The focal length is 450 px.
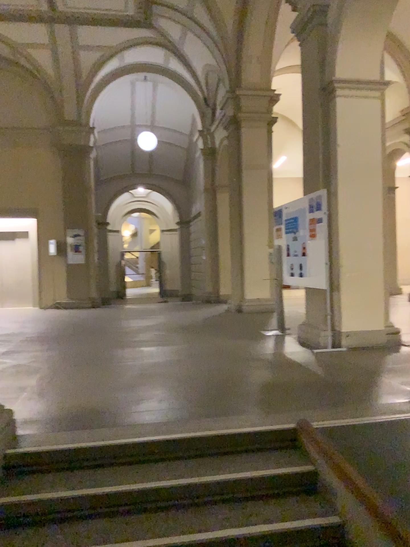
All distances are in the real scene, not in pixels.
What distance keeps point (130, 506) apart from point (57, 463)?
1.75 feet

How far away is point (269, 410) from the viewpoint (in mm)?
3289

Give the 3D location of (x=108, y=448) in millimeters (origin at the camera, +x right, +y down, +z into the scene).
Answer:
(-582, 1107, 2773)

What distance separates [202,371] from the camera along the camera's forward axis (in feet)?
14.6

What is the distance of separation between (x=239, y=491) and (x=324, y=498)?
1.56 feet

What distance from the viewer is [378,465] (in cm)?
247

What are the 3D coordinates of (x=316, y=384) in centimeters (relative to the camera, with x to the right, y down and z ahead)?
(96, 101, 391)

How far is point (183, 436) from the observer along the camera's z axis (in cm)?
284

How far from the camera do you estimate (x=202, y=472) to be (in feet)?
8.67

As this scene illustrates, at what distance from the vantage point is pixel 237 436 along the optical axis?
2912 mm

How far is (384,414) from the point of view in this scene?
3.12 m

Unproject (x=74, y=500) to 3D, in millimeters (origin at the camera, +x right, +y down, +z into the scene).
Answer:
(-696, 1249, 2439)

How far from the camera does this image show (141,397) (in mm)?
3650

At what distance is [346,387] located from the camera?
3.81 meters
